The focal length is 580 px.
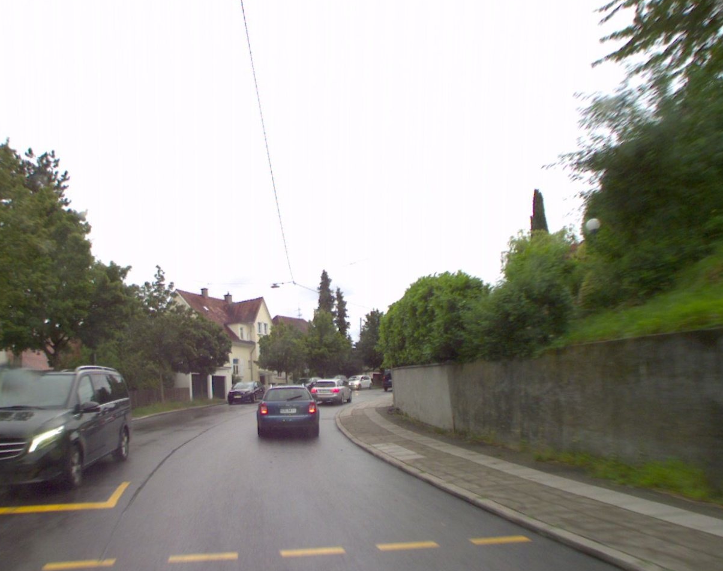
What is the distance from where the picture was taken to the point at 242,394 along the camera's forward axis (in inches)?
1442

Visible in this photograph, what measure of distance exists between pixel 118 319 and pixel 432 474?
641 inches

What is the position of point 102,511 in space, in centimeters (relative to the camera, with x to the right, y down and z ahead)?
(-311, 267, 630)

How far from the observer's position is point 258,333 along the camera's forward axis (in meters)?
57.4

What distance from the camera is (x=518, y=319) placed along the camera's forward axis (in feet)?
36.6

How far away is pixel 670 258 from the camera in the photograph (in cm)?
1065

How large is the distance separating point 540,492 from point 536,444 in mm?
3366

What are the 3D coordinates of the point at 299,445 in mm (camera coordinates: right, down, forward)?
(-1446, 3652, 13120)

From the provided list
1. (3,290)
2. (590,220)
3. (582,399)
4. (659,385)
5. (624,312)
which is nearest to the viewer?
(659,385)

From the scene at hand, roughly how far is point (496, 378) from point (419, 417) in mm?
6372

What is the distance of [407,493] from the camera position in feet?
25.8

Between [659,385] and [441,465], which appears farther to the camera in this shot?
[441,465]

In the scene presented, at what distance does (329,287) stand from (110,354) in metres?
40.0

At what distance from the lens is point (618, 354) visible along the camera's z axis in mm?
8973

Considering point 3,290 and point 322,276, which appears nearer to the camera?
point 3,290

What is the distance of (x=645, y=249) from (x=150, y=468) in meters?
9.14

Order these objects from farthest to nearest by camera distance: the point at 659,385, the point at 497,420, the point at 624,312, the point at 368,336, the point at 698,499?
the point at 368,336 > the point at 497,420 > the point at 624,312 > the point at 659,385 > the point at 698,499

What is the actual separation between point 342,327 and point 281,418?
5466 centimetres

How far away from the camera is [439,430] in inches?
589

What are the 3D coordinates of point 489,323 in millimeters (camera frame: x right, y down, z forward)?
(2254, 757, 11464)

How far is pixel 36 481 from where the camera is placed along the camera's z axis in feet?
22.6

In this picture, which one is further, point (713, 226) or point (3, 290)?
point (3, 290)

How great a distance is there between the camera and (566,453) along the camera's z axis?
385 inches
